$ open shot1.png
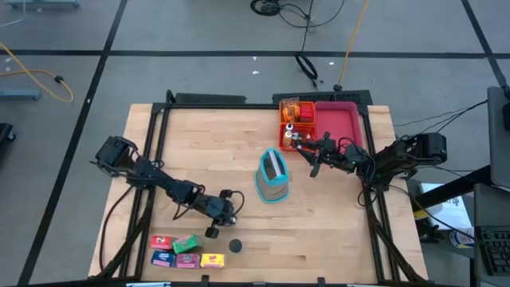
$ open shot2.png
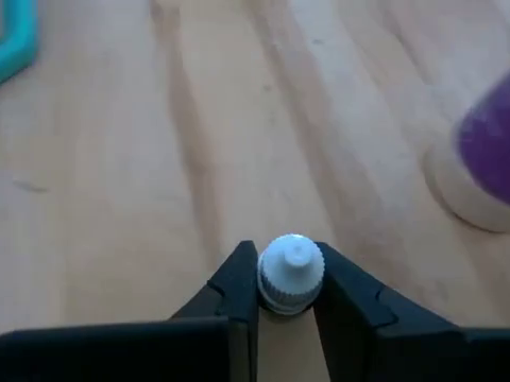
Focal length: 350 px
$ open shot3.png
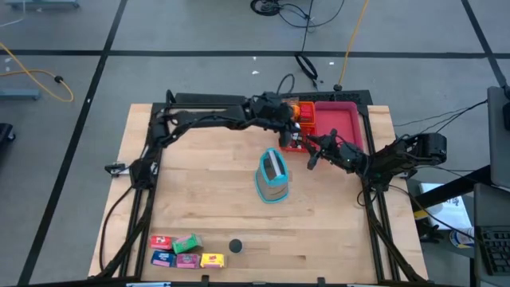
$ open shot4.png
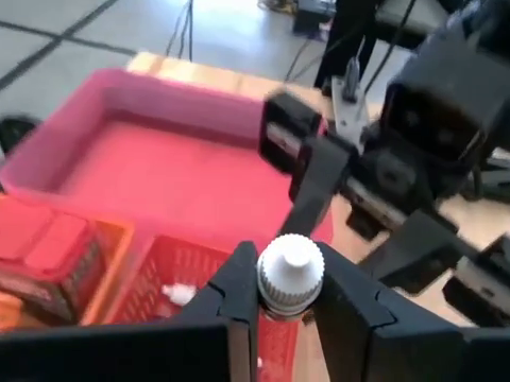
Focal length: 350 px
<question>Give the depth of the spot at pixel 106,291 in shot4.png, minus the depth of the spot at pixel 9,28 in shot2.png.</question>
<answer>6.7 cm</answer>
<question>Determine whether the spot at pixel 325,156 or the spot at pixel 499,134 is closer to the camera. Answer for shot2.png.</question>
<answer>the spot at pixel 499,134</answer>
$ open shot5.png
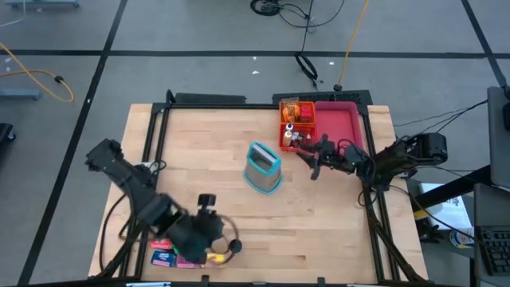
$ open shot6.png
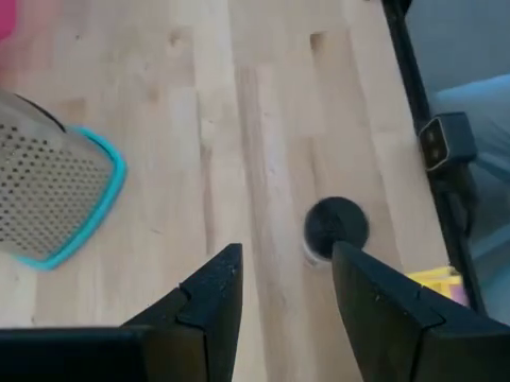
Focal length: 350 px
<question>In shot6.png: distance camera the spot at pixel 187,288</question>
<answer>7.4 cm</answer>
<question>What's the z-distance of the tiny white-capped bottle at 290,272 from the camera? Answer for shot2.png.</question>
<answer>7.8 cm</answer>
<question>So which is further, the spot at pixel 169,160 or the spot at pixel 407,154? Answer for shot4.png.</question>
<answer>the spot at pixel 169,160</answer>
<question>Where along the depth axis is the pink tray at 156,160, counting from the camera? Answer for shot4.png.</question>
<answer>37.0 cm</answer>
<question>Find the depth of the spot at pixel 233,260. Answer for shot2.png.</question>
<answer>9.0 cm</answer>
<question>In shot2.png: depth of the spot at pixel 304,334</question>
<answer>10.9 cm</answer>
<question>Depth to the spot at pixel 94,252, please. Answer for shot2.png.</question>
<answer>11.4 cm</answer>
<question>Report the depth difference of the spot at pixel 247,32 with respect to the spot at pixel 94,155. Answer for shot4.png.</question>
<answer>238.6 cm</answer>
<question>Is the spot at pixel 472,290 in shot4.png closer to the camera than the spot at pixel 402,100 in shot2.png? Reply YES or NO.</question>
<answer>NO</answer>
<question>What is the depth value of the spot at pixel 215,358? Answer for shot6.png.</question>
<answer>6.7 cm</answer>
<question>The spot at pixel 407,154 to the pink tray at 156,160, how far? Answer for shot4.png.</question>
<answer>26.4 cm</answer>
